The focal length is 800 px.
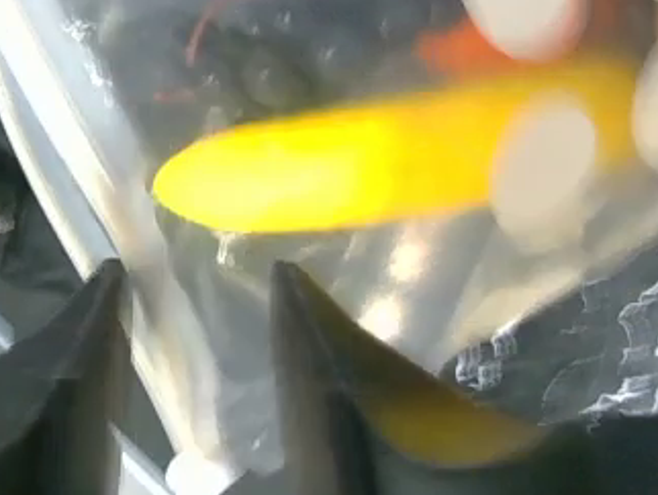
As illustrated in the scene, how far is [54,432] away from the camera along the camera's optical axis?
0.070 meters

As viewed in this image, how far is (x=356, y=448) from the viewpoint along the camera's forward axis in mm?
70

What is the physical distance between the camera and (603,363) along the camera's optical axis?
35.3 cm

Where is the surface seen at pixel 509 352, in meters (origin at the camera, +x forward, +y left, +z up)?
(0.374, -0.078, -0.045)

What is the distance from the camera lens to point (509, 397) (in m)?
0.377

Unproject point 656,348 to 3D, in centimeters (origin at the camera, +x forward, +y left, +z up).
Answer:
(34.2, -12.8, -3.9)

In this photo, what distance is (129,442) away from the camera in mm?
512

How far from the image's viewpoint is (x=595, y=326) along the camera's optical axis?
1.157ft

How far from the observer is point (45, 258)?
0.533m

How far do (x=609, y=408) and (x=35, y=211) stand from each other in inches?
14.71

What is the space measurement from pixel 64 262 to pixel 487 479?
1.691 ft

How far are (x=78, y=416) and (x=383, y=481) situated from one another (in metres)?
0.039

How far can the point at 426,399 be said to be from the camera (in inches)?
3.38

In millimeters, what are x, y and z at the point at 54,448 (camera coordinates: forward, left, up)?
(67, 23, -17)

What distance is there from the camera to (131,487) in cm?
51.7
